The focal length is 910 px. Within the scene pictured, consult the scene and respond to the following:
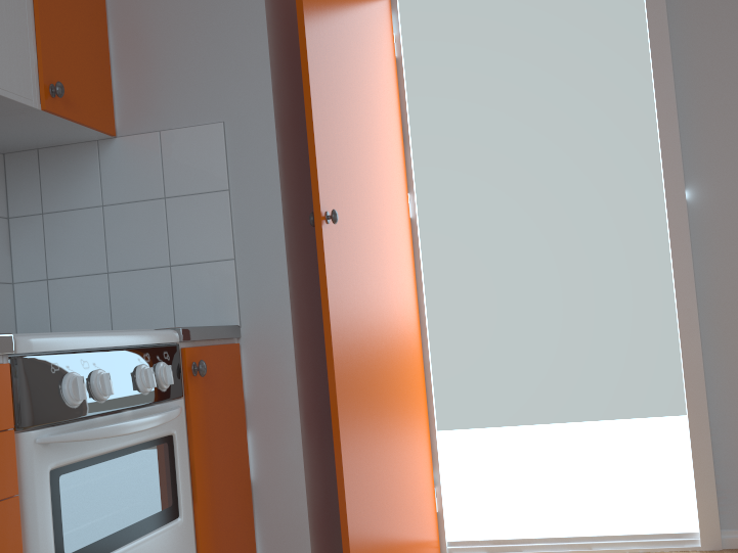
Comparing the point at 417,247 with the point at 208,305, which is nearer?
the point at 208,305

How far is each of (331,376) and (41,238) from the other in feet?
3.04

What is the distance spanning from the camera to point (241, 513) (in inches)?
90.4

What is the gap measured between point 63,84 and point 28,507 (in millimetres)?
1202

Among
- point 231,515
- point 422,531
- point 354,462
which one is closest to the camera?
point 231,515

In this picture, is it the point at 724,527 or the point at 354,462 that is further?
the point at 724,527

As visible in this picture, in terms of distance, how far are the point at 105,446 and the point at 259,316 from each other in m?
0.77

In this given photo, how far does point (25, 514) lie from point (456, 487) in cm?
951

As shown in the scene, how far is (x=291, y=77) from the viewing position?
261 centimetres

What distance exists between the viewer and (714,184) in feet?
9.93

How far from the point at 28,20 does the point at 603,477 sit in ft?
30.6

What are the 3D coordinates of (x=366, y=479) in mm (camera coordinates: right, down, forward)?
(-5, 561, 2490)

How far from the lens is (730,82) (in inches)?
119

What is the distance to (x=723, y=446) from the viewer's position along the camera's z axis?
299cm

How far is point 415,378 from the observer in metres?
3.05

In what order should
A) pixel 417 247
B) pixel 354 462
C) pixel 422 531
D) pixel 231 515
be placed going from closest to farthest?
pixel 231 515 → pixel 354 462 → pixel 422 531 → pixel 417 247

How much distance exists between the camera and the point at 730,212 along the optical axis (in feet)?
9.87

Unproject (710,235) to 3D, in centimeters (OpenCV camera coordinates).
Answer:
(114, -14, 302)

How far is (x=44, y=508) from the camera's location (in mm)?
1495

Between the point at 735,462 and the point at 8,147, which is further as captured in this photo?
the point at 735,462

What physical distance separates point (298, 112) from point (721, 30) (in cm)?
148

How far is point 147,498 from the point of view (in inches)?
72.6

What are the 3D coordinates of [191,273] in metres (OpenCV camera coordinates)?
(-0.48, -0.01, 2.45)
